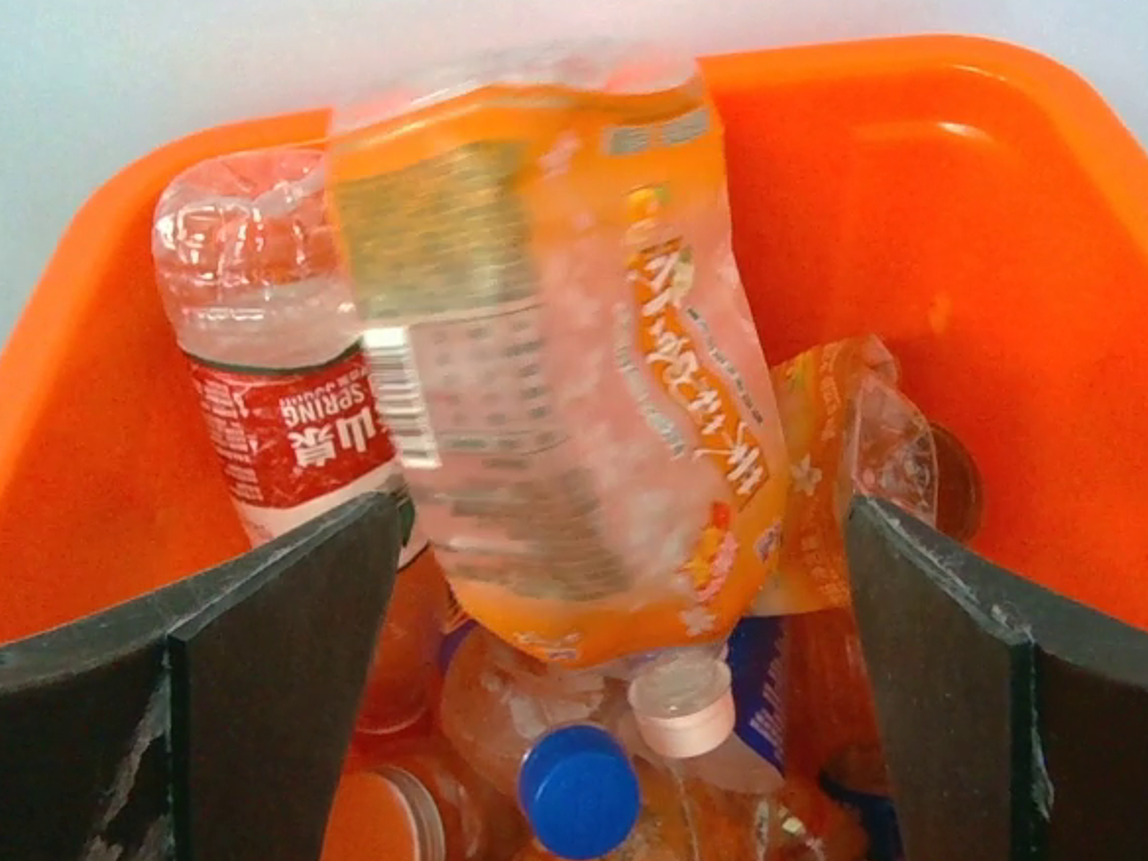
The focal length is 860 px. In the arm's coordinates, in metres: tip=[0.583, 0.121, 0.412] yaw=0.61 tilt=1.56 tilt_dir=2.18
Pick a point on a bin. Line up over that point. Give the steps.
Bin: at (960, 219)
Going straight down, the gripper lands at: (635, 566)
Error right in the picture ≈ 0.100 m
Error up in the picture ≈ 0.145 m
Picture right, in the arm's axes = (cos(yaw), sin(yaw)) = (cos(0.61), sin(0.61)) = (0.820, 0.573)
Picture up, in the arm's axes = (-sin(yaw), cos(yaw)) = (-0.573, 0.820)
Move = error right · picture right + error up · picture up = 0.100 · (0.820, 0.573) + 0.145 · (-0.573, 0.820) = (-0.001, 0.176) m
New position = tip + move = (0.583, 0.121) + (-0.001, 0.176) = (0.582, 0.297) m
Distance to move = √((-0.001)² + 0.176²) = 0.176 m
Lined up already (within 0.02 m)? 0.176 ≥ 0.02, so no
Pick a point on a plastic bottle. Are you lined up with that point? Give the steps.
Plastic bottle: at (567, 539)
Going straight down, the gripper lands at: (635, 566)
Error right in the picture ≈ -0.019 m
Error up in the picture ≈ 0.020 m
Picture right, in the arm's axes = (cos(yaw), sin(yaw)) = (cos(0.61), sin(0.61)) = (0.820, 0.573)
Picture up, in the arm's axes = (-sin(yaw), cos(yaw)) = (-0.573, 0.820)
Move = error right · picture right + error up · picture up = -0.019 · (0.820, 0.573) + 0.020 · (-0.573, 0.820) = (-0.027, 0.006) m
New position = tip + move = (0.583, 0.121) + (-0.027, 0.006) = (0.556, 0.127) m
Distance to move = √((-0.027)² + 0.006²) = 0.028 m
Lined up (within 0.02 m)? 0.028 ≥ 0.02, so no
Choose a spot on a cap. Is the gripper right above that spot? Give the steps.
Cap: at (578, 783)
Going straight down, the gripper lands at: (635, 566)
Error right in the picture ≈ -0.024 m
Error up in the picture ≈ -0.017 m
Picture right, in the arm's axes = (cos(yaw), sin(yaw)) = (cos(0.61), sin(0.61)) = (0.820, 0.573)
Picture up, in the arm's axes = (-sin(yaw), cos(yaw)) = (-0.573, 0.820)
Move = error right · picture right + error up · picture up = -0.024 · (0.820, 0.573) + (-0.017) · (-0.573, 0.820) = (-0.010, -0.028) m
New position = tip + move = (0.583, 0.121) + (-0.010, -0.028) = (0.573, 0.093) m
Distance to move = √((-0.010)² + (-0.028)²) = 0.030 m
Lined up (within 0.02 m)? 0.030 ≥ 0.02, so no
